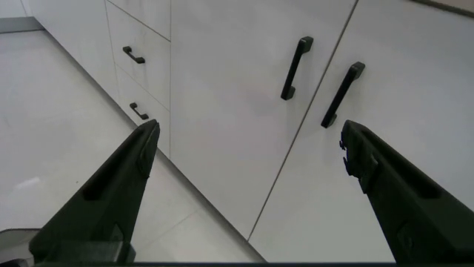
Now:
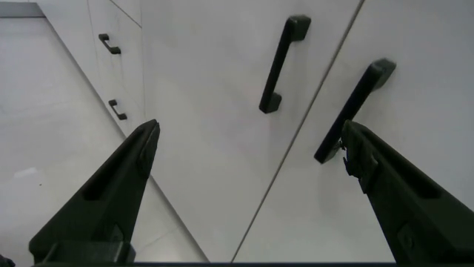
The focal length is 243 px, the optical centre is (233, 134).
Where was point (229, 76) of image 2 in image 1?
[254, 76]
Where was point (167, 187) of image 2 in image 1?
[192, 172]
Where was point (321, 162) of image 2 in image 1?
[325, 127]
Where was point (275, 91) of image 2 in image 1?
[292, 85]
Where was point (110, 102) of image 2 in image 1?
[131, 105]
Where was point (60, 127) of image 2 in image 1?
[81, 132]
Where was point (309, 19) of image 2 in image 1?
[312, 39]
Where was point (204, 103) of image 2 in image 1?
[232, 97]
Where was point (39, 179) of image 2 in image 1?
[73, 177]
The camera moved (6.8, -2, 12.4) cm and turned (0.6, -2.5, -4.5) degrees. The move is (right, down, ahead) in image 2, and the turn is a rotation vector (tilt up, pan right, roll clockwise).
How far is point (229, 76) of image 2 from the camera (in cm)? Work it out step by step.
Match in image 1: (254, 76)
Lens distortion: small
Without the rotation = (254, 76) rotated by (-0.6, 2.5, 4.5) degrees = (269, 81)
Parallax in x = 269 - 229 = 40 px
Pixels from centre = 269 - 233 = 36 px
Depth = (focal length × move right - pixels from centre × move ahead) / parallax = (243 × 6.8 - 36 × 12.4) / 40 = (1652.4 - 446.4) / 40 = 1206 / 40 = 30.1 cm
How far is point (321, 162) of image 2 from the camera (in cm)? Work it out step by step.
Match in image 1: (325, 127)
Lens distortion: small
Without the rotation = (325, 127) rotated by (-0.6, 2.5, 4.5) degrees = (337, 137)
Parallax in y = 137 - 162 = -25 px
Pixels from centre = 137 - 134 = 3 px
Depth = (focal length × move down - pixels from centre × move ahead) / parallax = (243 × (-2) - 3 × 12.4) / (-25) = (-486 - 37.2) / (-25) = -523.2 / (-25) = 20.9 cm
